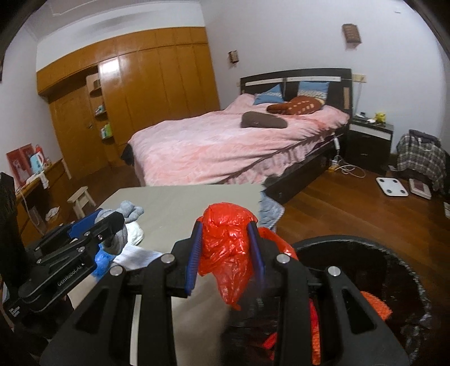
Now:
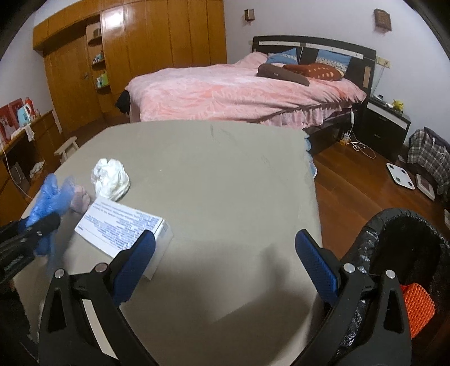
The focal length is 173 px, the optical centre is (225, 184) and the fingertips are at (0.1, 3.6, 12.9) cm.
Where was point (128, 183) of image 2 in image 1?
[142, 235]
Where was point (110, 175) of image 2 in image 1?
[131, 230]
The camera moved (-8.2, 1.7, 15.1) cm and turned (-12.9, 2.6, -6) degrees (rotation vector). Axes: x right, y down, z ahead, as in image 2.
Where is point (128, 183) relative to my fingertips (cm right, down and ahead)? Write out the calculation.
In image 1: (142, 235)
Lens distortion: too large to triangulate
Estimated depth ~ 21.6 cm
Right of the camera ~ -13.8 cm
Down from the camera ~ -0.2 cm
From the fingertips = (right, down, depth) - fingertips = (-13.8, -0.2, 21.6) - (0.1, 3.6, 12.9) = (-13.9, -3.8, 8.7) cm
Between the fingers? no
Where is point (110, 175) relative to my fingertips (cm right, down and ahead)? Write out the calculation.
In image 1: (131, 230)
Lens distortion: too large to triangulate
Estimated depth ~ 19.4 cm
Right of the camera ~ -15.5 cm
Down from the camera ~ -1.3 cm
From the fingertips = (right, down, depth) - fingertips = (-15.5, -1.3, 19.4) - (0.1, 3.6, 12.9) = (-15.6, -4.9, 6.5) cm
Between the fingers? no
